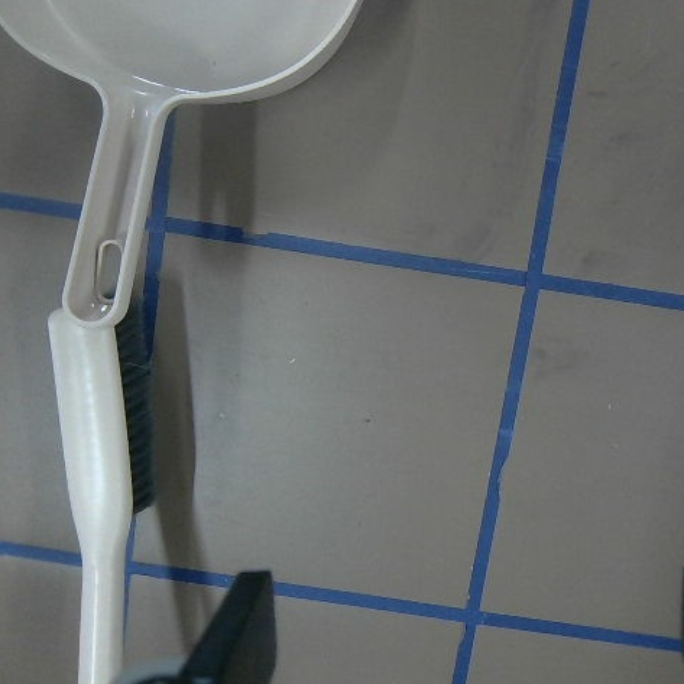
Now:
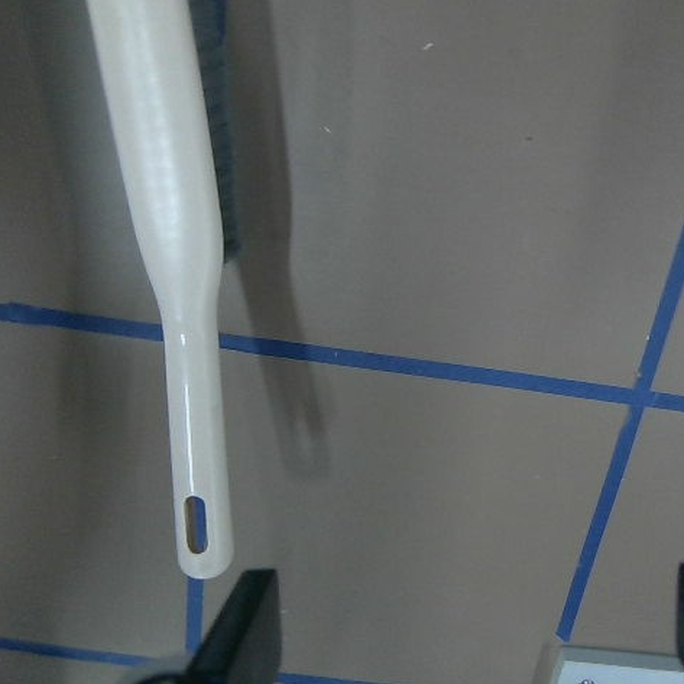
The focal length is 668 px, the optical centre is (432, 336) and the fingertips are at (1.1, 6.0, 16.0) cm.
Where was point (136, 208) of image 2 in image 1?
[71, 482]
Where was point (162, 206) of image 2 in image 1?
[89, 482]
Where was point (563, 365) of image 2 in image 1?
[407, 589]
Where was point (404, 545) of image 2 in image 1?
out of view
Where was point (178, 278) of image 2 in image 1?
[96, 531]
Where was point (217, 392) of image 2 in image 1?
[119, 616]
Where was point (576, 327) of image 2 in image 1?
[415, 559]
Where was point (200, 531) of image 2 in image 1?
out of view
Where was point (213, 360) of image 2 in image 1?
[117, 592]
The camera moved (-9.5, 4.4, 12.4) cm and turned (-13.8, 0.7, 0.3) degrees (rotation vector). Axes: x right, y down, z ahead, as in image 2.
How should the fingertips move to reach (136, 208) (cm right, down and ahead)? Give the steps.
Match in image 1: (71, 482)
Lens distortion: small
Corrected for the turn = (71, 482) rotated by (13.8, -0.7, -0.3) degrees = (69, 321)
Shift in y = 321 - 208 = 113 px
Pixels from centre = 321 - 336 = -15 px
Depth = (focal length * move down - pixels from centre * move ahead) / shift = (668 * 4.4 - (-15) * 12.4) / 113 = (2939.2 - (-186)) / 113 = 3125.2 / 113 = 27.7 cm
Right of the camera = (x - centre x) * depth / focal length = (136 - 432) * 27.7 / 668 = -12.3 cm
Down from the camera = (y - centre y) * depth / focal length = (208 - 336) * 27.7 / 668 = -5.3 cm
From the fingertips = (right, down, depth) - fingertips = (-12.3, -5.3, 27.7) - (1.1, 6.0, 16.0) = (-13.4, -11.3, 11.7) cm
Between the fingers? no
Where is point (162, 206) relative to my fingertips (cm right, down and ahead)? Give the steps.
Match in image 1: (89, 482)
Lens distortion: small
Corrected for the turn = (89, 482) rotated by (13.8, -0.7, -0.3) degrees = (87, 321)
Shift in y = 321 - 206 = 115 px
Pixels from centre = 321 - 336 = -15 px
Depth = (focal length * move down - pixels from centre * move ahead) / shift = (668 * 4.4 - (-15) * 12.4) / 115 = (2939.2 - (-186)) / 115 = 3125.2 / 115 = 27.2 cm
Right of the camera = (x - centre x) * depth / focal length = (162 - 432) * 27.2 / 668 = -11.0 cm
Down from the camera = (y - centre y) * depth / focal length = (206 - 336) * 27.2 / 668 = -5.3 cm
From the fingertips = (right, down, depth) - fingertips = (-11.0, -5.3, 27.2) - (1.1, 6.0, 16.0) = (-12.1, -11.3, 11.2) cm
Between the fingers? no
